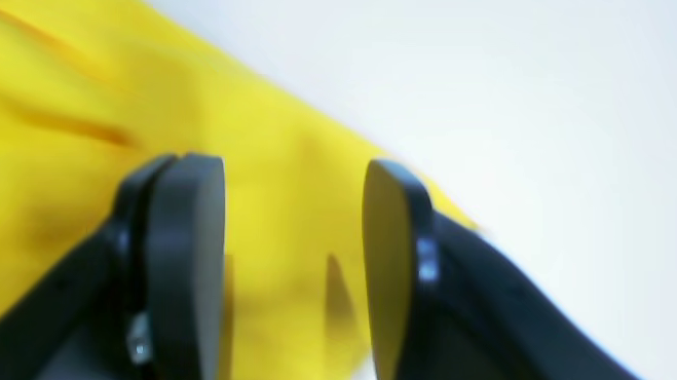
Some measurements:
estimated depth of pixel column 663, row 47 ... 0.23 m
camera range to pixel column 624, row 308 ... 0.22 m
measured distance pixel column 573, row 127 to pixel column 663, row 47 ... 0.05 m
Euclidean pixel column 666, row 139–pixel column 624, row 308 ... 0.07 m
